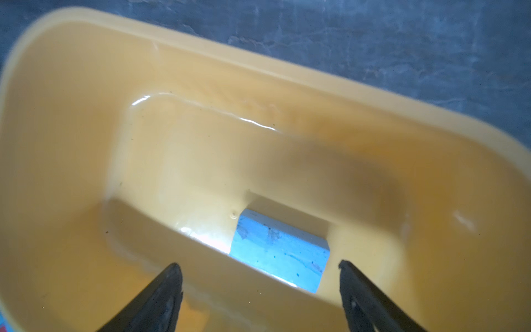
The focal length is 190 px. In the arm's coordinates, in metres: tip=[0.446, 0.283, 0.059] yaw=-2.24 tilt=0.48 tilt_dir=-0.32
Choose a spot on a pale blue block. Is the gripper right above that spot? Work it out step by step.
Pale blue block: pixel (271, 246)
Spot straight below the gripper: (267, 248)
Offset right in the picture ≈ 0.002 m
Offset up in the picture ≈ 0.002 m
Picture right, in the arm's axes = (cos(yaw), sin(yaw)) = (cos(-2.24), sin(-2.24)) = (-0.620, -0.784)
Picture up, in the arm's axes = (-sin(yaw), cos(yaw)) = (0.784, -0.620)
Move = offset right × picture right + offset up × picture up = 0.002 × (-0.620, -0.784) + 0.002 × (0.784, -0.620) = (0.000, -0.003) m
Target = tip + move = (0.446, 0.283) + (0.000, -0.003) = (0.446, 0.280) m
Distance to move = √(0.000² + (-0.003)²) = 0.003 m
Lined up (within 0.02 m)? 0.003 < 0.02, so yes
